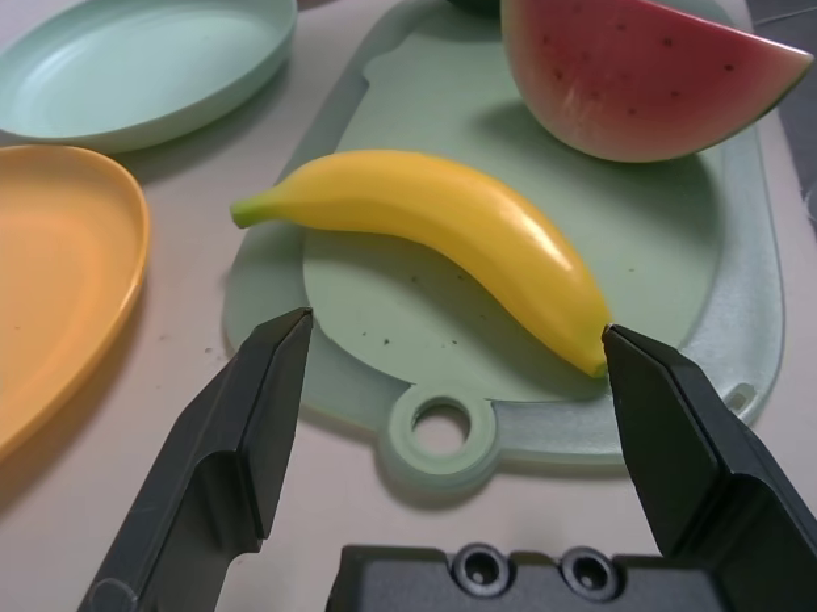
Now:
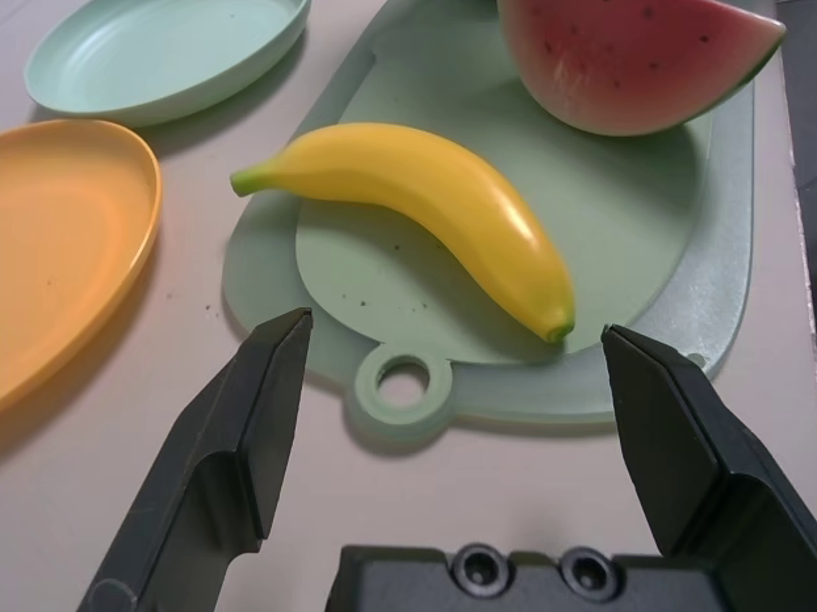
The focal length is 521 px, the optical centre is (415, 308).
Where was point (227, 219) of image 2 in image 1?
[224, 254]
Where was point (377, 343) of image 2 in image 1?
[408, 385]
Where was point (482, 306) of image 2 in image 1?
[516, 341]
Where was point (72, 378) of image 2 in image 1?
[52, 437]
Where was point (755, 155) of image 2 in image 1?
[766, 181]
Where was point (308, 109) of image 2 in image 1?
[300, 136]
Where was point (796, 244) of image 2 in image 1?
out of view
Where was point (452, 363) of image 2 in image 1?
[492, 403]
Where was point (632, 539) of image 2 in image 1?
hidden
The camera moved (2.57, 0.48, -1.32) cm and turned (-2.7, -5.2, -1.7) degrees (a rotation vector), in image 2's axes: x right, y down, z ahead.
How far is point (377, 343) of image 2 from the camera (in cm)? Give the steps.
Same point in image 1: (408, 385)
Lens distortion: small
Without the rotation = (408, 385) rotated by (2.7, 5.2, 1.7) degrees = (453, 361)
Shift in x = 453 - 377 = 76 px
Pixels from centre = 453 - 415 = 38 px
Depth = (focal length × move right - pixels from centre × move ahead) / shift = (521 × 2.57 - 38 × (-1.32)) / 76 = (1338.97 - (-50.16)) / 76 = 1389.13 / 76 = 18.3 cm
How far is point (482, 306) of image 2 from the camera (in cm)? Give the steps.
Same point in image 1: (516, 341)
Lens distortion: small
Without the rotation = (516, 341) rotated by (2.7, 5.2, 1.7) degrees = (565, 321)
Shift in x = 565 - 482 = 83 px
Pixels from centre = 565 - 415 = 150 px
Depth = (focal length × move right - pixels from centre × move ahead) / shift = (521 × 2.57 - 150 × (-1.32)) / 83 = (1338.97 - (-198)) / 83 = 1536.97 / 83 = 18.5 cm
